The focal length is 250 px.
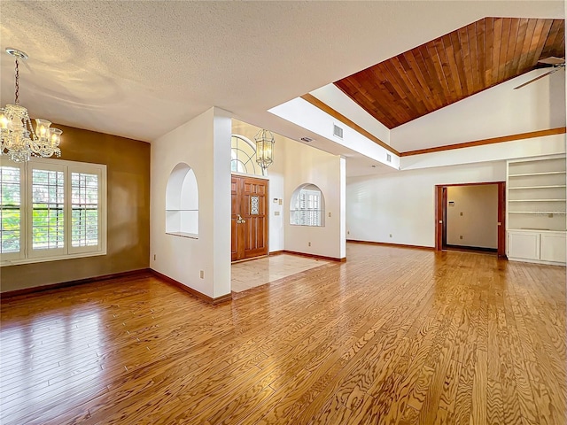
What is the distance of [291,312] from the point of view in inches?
121

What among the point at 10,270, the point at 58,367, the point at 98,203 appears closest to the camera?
the point at 58,367

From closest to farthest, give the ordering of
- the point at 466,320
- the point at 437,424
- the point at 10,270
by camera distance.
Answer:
the point at 437,424
the point at 466,320
the point at 10,270

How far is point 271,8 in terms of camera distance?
165cm

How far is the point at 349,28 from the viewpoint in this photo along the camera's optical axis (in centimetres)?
183

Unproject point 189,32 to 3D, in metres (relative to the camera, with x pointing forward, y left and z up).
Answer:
(1.87, 0.72, 1.37)

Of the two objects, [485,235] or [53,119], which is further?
[485,235]

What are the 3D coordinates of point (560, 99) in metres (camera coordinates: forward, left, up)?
(5.87, -6.61, 2.70)

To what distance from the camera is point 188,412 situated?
5.10ft

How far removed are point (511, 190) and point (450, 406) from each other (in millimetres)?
7019

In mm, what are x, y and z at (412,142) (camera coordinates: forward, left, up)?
(7824, -4101, 2241)

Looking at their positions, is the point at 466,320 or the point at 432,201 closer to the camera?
the point at 466,320

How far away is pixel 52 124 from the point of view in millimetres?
3943

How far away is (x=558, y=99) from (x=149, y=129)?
910cm

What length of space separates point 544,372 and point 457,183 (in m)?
6.58

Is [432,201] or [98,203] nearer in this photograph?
[98,203]

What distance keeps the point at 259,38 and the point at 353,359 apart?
275 cm

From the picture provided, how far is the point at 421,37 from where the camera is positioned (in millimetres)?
1962

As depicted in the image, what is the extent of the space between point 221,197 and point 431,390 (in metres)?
2.92

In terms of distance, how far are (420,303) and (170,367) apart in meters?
3.10

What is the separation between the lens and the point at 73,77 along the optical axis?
254cm

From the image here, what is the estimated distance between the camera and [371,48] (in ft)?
6.76

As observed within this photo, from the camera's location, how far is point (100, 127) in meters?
4.20
